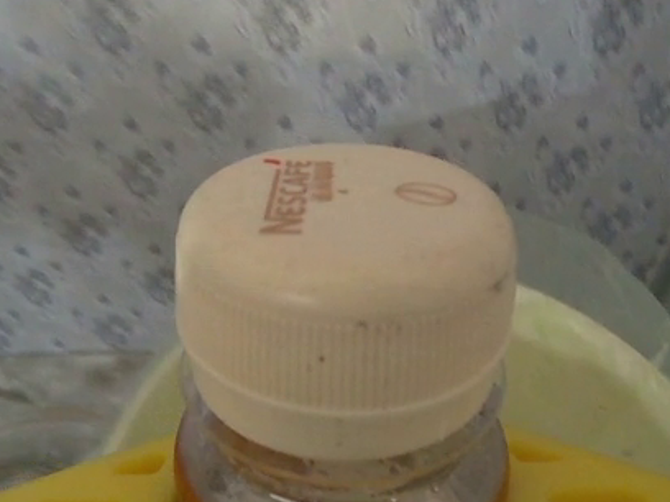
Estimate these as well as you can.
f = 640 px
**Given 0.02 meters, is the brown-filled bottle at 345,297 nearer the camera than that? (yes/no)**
no

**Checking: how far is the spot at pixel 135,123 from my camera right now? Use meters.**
I'd say 0.475 meters.

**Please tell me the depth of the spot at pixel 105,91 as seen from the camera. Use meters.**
0.454 meters or so.

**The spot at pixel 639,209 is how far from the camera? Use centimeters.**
The depth is 56.8 centimeters.

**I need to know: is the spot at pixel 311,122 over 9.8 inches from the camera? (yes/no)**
yes

